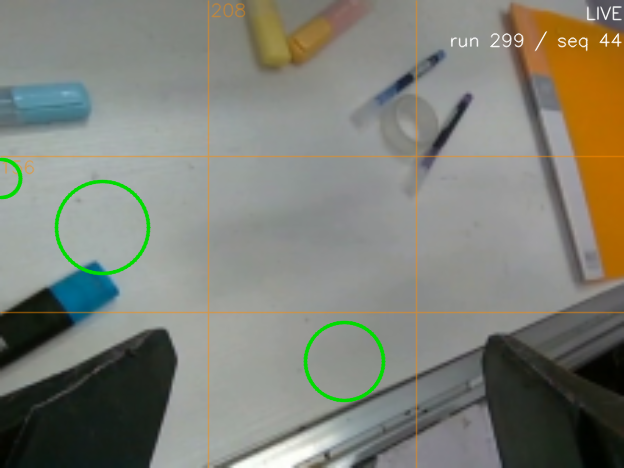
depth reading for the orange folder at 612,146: 653 mm
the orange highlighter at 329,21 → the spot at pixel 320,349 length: 279 mm
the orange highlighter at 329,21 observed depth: 502 mm
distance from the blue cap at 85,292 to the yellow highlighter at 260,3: 270 mm
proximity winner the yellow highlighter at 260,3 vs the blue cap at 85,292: The blue cap
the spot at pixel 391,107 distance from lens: 508 mm
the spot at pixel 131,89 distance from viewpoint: 419 mm
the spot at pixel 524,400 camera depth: 111 mm
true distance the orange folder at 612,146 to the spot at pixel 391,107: 316 mm
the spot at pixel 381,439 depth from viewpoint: 428 mm
